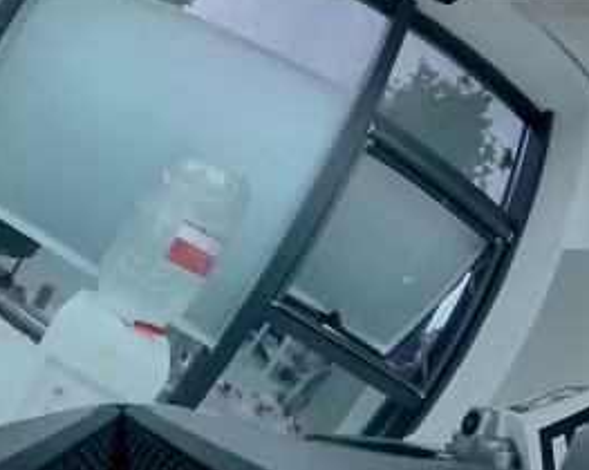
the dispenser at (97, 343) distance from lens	0.63 metres
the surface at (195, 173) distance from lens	0.74 metres
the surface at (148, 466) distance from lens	0.08 metres
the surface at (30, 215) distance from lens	1.15 metres
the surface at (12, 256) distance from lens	1.20 metres
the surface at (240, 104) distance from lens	1.40 metres
